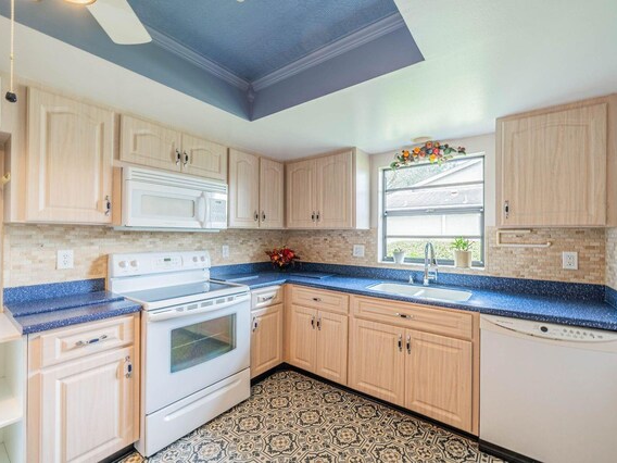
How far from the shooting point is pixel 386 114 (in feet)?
6.54

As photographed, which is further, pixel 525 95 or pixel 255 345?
pixel 255 345

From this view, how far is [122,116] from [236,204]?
1064 mm

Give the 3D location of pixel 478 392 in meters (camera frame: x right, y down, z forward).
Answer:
(1.04, 0.98, 1.79)

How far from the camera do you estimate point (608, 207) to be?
5.35 ft

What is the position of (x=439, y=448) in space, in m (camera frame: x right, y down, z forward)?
(0.80, 1.32, 1.80)

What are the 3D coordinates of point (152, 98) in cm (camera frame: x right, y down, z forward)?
(-93, -80, 186)

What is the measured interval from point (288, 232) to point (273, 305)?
1152mm

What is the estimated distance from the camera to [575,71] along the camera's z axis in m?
1.42

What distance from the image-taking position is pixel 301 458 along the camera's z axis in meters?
1.77

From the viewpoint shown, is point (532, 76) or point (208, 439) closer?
point (532, 76)

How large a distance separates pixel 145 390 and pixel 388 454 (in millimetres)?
1486

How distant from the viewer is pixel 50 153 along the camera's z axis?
176 centimetres

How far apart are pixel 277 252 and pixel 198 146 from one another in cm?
139

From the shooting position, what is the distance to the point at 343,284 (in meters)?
2.54

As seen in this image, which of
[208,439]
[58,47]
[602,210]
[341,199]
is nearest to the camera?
[58,47]

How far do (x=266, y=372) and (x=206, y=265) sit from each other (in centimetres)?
109

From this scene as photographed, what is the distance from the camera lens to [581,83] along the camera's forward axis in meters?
1.52

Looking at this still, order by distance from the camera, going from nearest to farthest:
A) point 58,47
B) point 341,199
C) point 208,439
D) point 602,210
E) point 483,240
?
point 58,47, point 602,210, point 208,439, point 483,240, point 341,199

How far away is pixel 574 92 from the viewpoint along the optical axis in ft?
5.34

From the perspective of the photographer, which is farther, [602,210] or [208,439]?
[208,439]

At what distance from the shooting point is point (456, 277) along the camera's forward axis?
7.98 feet

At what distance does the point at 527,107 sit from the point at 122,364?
113 inches
